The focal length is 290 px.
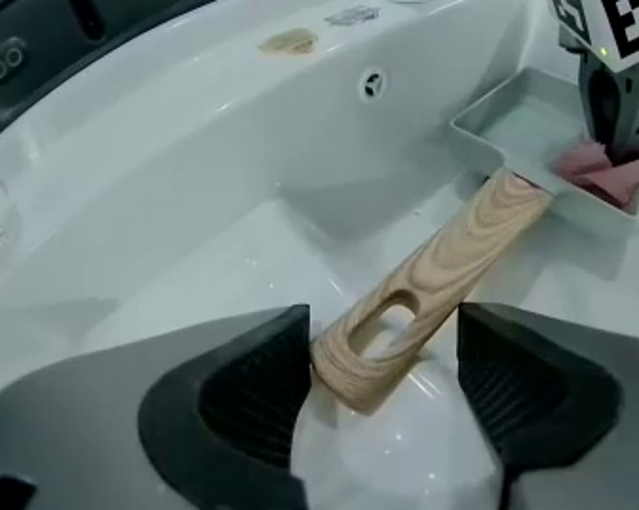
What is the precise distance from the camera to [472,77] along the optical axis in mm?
212

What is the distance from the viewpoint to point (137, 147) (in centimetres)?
13.7

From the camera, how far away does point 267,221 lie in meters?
0.165

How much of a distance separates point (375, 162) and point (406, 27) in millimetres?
106

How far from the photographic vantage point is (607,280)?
16.5 cm

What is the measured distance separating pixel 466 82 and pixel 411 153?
9.5cm

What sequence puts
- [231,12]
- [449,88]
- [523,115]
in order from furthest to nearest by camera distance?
[523,115]
[449,88]
[231,12]

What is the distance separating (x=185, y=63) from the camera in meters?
0.165

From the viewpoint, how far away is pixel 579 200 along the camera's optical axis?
0.150 meters

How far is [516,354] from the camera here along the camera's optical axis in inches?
2.48

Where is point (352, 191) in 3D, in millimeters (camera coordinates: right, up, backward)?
(25, 48, -215)

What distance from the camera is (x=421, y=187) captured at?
0.243 metres

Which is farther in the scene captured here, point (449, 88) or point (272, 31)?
point (449, 88)

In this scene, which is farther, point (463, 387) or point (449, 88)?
point (449, 88)

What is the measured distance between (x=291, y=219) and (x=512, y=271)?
0.168 m

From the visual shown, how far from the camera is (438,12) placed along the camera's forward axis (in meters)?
0.151

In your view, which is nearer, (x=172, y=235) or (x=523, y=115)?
(x=172, y=235)

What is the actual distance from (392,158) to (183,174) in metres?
0.157

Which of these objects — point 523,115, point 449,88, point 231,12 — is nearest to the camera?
point 231,12

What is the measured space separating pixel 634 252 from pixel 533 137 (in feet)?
0.495

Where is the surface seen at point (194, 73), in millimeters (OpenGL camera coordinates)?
(-86, 109, -158)

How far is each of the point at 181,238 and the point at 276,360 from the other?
0.107 m

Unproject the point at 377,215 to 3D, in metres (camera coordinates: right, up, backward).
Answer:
(0.047, 0.031, -0.233)
